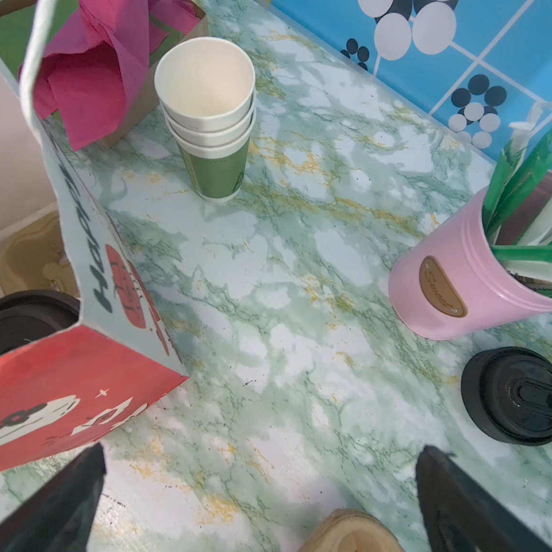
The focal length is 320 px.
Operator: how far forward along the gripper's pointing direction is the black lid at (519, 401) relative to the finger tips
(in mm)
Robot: 172
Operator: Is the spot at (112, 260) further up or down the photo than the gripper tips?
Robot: up
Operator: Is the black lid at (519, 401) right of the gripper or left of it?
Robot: right
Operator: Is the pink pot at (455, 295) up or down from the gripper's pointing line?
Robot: down
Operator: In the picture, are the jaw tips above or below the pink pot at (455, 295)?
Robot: below
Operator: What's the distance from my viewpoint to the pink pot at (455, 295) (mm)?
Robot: 278
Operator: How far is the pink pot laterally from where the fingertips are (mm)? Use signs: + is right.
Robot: 174
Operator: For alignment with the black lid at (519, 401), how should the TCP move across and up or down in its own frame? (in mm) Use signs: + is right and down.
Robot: [259, 149]
